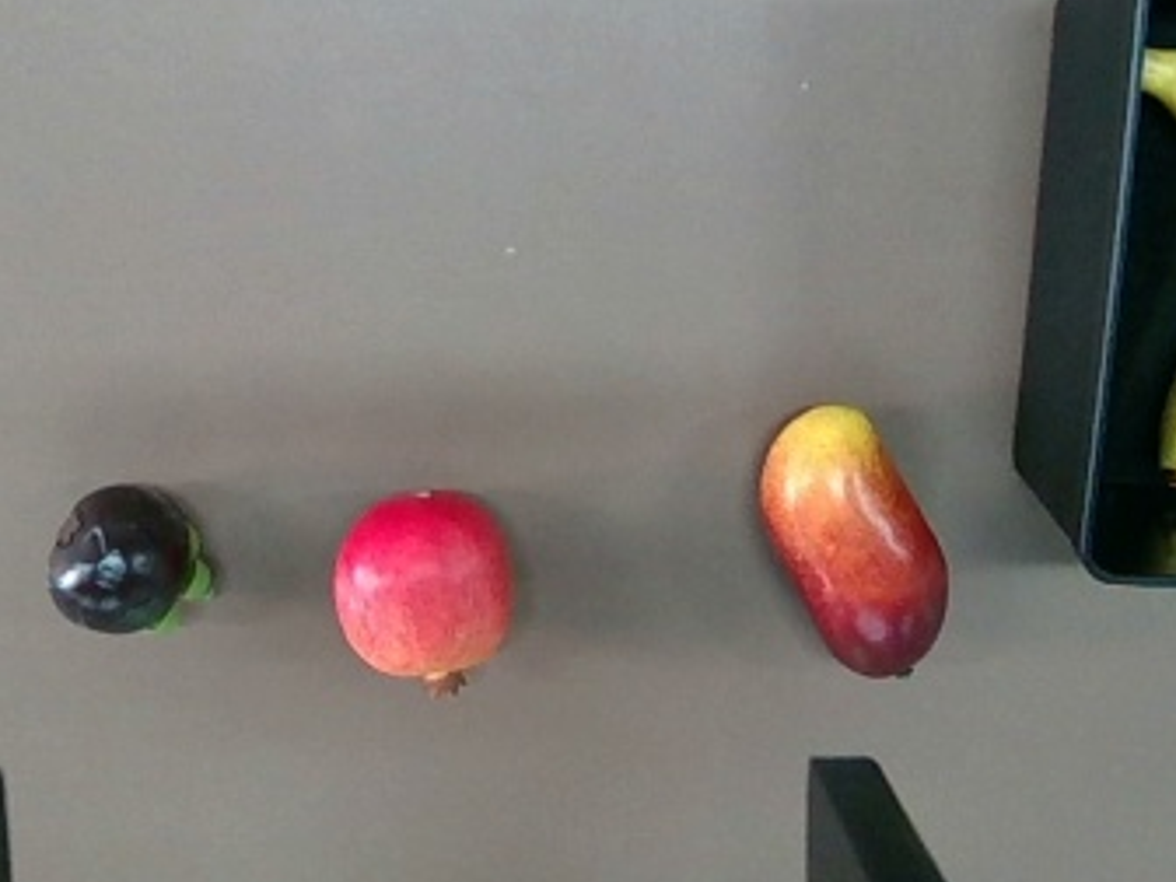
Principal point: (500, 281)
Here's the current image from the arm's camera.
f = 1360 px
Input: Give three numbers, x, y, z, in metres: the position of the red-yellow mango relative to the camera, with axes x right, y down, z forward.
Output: (0.146, 0.106, 0.560)
